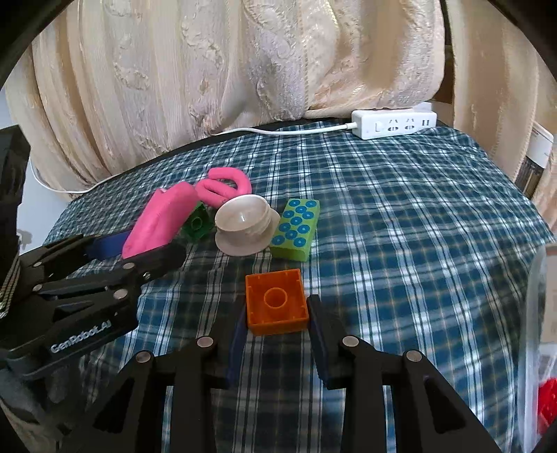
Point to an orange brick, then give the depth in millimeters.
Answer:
(277, 301), 114 millimeters

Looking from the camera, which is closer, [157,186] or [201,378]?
[201,378]

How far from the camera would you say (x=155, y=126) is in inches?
14.89

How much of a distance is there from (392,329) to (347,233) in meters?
0.089

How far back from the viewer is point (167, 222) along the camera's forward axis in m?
0.131

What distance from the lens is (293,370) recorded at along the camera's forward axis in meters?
0.116

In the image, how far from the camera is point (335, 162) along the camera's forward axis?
0.845 ft

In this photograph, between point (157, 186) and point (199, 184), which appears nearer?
point (199, 184)

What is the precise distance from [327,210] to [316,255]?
53 mm

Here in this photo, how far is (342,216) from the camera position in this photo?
0.626 feet

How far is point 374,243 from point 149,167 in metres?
0.487

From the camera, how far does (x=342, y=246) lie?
0.169m

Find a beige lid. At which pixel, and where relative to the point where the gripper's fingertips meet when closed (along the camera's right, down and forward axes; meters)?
(244,223), offset (-0.031, -0.055, 0.049)

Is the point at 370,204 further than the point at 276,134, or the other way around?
the point at 276,134

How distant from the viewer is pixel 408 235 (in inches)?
6.36

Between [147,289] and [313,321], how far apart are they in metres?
0.165

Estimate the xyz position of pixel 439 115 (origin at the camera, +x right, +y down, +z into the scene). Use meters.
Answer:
(0.375, -0.305, 0.330)

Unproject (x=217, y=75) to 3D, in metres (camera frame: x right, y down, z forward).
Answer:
(-0.118, -0.321, 0.299)

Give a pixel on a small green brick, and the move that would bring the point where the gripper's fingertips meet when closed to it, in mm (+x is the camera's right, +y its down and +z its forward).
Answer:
(198, 225), offset (-82, -57, 74)

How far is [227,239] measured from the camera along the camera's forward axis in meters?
0.185

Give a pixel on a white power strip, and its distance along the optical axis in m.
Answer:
[393,124], 0.278 m
